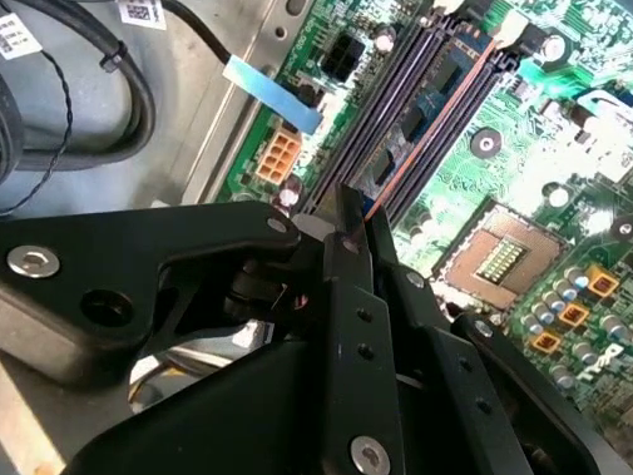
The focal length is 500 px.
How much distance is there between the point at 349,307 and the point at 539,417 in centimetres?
4.4

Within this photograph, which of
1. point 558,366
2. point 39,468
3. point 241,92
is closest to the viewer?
point 39,468

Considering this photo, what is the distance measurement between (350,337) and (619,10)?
15.7 cm

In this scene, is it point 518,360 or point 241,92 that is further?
point 241,92

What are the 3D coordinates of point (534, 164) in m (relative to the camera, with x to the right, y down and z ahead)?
(0.085, -0.028, 0.190)

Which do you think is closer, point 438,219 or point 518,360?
point 518,360

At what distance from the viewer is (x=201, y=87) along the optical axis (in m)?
0.190

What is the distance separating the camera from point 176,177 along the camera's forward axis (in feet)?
0.683

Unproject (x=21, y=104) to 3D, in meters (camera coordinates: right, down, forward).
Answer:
(-0.114, -0.052, 0.194)

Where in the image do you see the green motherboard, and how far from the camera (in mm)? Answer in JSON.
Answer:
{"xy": [584, 172], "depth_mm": 192}

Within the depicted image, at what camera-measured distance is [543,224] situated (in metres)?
0.203

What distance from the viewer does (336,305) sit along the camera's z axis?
0.296 ft

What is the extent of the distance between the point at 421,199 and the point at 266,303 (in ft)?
0.350

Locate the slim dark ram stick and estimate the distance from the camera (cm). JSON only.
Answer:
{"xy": [434, 102], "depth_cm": 15.6}

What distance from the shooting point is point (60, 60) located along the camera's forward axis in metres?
0.185

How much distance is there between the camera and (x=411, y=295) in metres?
0.115

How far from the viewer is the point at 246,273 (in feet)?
0.344

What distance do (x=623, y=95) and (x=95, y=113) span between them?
7.88 inches

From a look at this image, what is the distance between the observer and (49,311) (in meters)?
0.063
